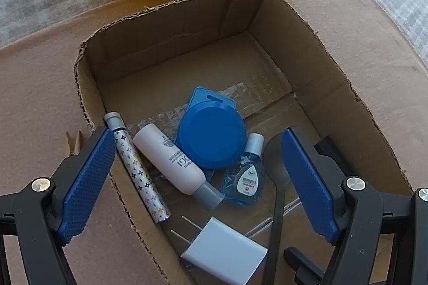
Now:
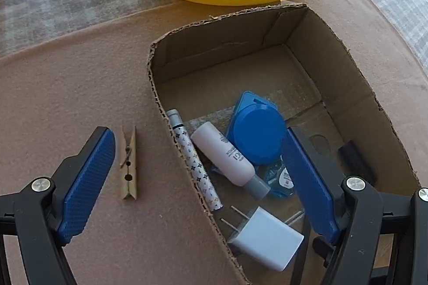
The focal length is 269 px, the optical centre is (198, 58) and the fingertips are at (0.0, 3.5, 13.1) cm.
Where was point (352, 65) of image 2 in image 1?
[321, 49]
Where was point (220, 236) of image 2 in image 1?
[164, 252]
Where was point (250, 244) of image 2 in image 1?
[202, 259]
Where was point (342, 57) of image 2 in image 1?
[309, 41]
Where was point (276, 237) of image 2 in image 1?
[234, 251]
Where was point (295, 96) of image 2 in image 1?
[259, 88]
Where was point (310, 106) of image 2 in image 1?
[278, 98]
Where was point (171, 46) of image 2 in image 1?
[107, 44]
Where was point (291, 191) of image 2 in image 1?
[253, 198]
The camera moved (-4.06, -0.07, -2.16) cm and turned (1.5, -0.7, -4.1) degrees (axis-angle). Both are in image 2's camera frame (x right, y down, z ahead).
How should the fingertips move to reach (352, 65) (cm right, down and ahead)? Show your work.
Match in image 1: (321, 49)
Lens distortion: too large to triangulate
Depth ≈ 21.2 cm
Right of the camera ≈ 13.8 cm
Down from the camera ≈ 0.6 cm
From the fingertips = (right, down, depth) − fingertips = (13.8, 0.6, 21.2) − (0.0, 3.5, 13.1) = (13.8, -2.9, 8.1) cm
Is that point where the fingertips would close? no
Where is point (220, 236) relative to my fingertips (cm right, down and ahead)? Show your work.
Match in image 1: (164, 252)
Lens distortion: too large to triangulate
Depth ≈ 12.3 cm
Right of the camera ≈ 1.2 cm
Down from the camera ≈ 9.7 cm
From the fingertips = (right, down, depth) − fingertips = (1.2, 9.7, 12.3) − (0.0, 3.5, 13.1) = (1.2, 6.2, -0.8) cm
Is that point where the fingertips would close? no
